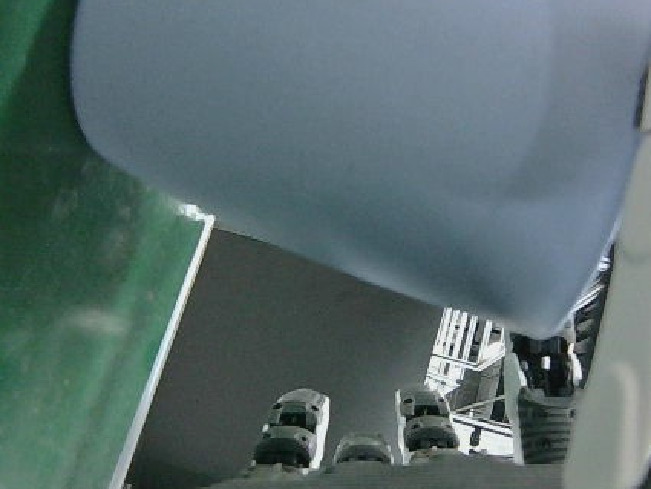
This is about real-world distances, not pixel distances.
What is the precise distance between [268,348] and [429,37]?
51.9 cm

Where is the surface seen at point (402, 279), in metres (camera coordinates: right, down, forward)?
(0.013, 0.006, 0.123)

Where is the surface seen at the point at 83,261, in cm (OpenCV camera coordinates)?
(-5.2, 0.4, 15.7)

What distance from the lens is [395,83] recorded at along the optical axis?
0.106m

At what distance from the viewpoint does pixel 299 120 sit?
11.2 centimetres

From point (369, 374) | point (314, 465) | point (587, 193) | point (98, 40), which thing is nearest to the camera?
point (587, 193)

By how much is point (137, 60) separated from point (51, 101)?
0.055ft

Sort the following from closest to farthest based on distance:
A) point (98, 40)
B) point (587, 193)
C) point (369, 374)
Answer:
1. point (587, 193)
2. point (98, 40)
3. point (369, 374)

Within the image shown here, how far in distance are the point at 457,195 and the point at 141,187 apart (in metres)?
0.099

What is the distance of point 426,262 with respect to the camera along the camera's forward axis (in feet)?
0.378

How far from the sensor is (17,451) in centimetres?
15.4

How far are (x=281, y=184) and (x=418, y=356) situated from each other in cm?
48.6

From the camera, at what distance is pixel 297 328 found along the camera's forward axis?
0.602 m

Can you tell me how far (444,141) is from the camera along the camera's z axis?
0.344 feet

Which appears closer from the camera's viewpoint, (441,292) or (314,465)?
(441,292)

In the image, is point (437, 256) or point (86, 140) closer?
point (437, 256)

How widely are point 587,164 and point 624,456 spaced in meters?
0.047

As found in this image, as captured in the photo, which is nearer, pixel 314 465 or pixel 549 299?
pixel 549 299

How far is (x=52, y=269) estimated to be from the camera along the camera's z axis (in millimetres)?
144

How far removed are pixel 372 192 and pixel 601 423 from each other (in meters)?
0.053

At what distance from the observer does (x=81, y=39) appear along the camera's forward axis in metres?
0.123

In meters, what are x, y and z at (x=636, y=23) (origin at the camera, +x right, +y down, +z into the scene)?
(0.045, -0.032, 0.102)

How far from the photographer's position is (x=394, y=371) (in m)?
0.589
